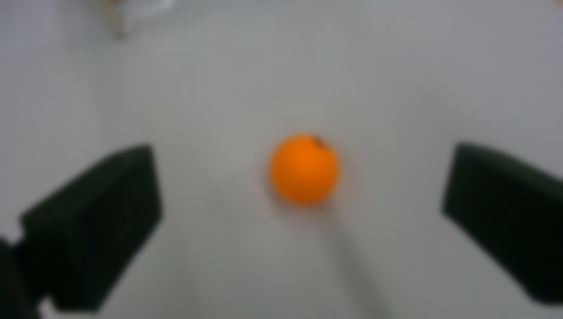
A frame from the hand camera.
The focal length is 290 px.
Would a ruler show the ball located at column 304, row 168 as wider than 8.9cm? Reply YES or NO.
NO
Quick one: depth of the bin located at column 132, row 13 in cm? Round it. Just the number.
26
